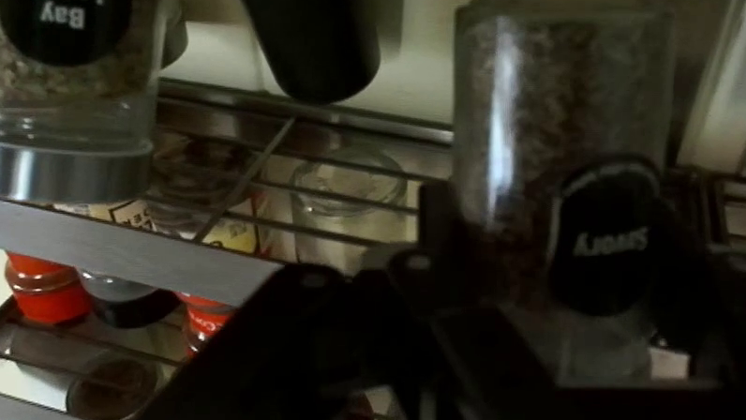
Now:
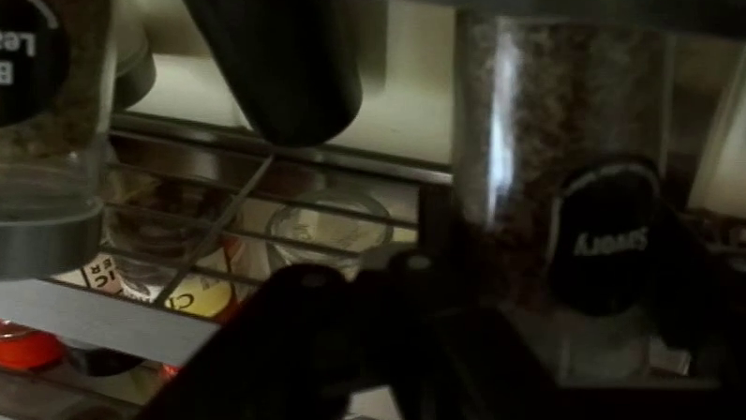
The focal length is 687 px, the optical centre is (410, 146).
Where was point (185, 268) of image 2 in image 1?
[217, 213]
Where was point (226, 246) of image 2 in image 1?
[252, 197]
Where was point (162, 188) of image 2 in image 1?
[192, 146]
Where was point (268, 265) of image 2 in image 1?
[291, 213]
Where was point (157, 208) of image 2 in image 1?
[188, 162]
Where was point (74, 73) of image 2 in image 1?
[134, 22]
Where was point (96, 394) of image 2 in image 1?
[122, 347]
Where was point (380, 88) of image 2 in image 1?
[395, 52]
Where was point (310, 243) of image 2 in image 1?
[331, 193]
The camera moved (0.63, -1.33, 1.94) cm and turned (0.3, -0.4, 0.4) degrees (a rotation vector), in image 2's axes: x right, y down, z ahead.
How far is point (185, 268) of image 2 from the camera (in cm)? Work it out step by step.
Match in image 1: (217, 213)
Lens distortion: small
Corrected for the turn = (217, 213) rotated by (-0.3, 0.4, -0.4) degrees = (223, 218)
Parallax in y = 218 - 268 = -50 px
Pixels from centre = 218 - 146 = 72 px
Depth = (focal length * move down - pixels from centre * move ahead) / parallax = (687 * (-1.33) - 72 * 1.94) / (-50) = (-913.71 - 139.68) / (-50) = -1053.39 / (-50) = 21.1 cm
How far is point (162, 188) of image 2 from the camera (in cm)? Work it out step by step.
Match in image 1: (192, 146)
Lens distortion: small
Corrected for the turn = (192, 146) rotated by (-0.3, 0.4, -0.4) degrees = (197, 151)
Parallax in y = 151 - 188 = -37 px
Pixels from centre = 151 - 146 = 5 px
Depth = (focal length * move down - pixels from centre * move ahead) / parallax = (687 * (-1.33) - 5 * 1.94) / (-37) = (-913.71 - 9.7) / (-37) = -923.41 / (-37) = 25.0 cm
